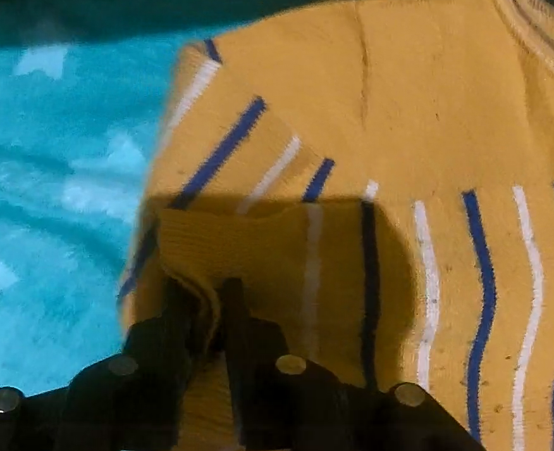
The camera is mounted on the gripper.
Compare the depth of the spot at (x=69, y=259) and the spot at (x=138, y=285). Which is farther? The spot at (x=69, y=259)
Determine the distance from the yellow striped sweater located at (x=487, y=258) to the spot at (x=398, y=204). Roughly is fine. Say it as you would aloud. Four centimetres
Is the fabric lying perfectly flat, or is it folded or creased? The fabric is folded and creased.
Depth comparison between the spot at (x=147, y=140) and the yellow striped sweater located at (x=487, y=258): which is farther? The spot at (x=147, y=140)
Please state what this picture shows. The picture shows a close view of a mustard-yellow garment with dark blue and white stripes on a turquoise patterned surface, with dark gripper fingers at the bottom edge.
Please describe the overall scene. A mustard-yellow piece of clothing with dark blue and white stripes fills most of the view, with a plain yellow area towards the top. A turquoise surface with paler shapes is visible on the left. Dark gripper parts with small round metallic-looking details extend in from the bottom and cast a shadow on the fabric.
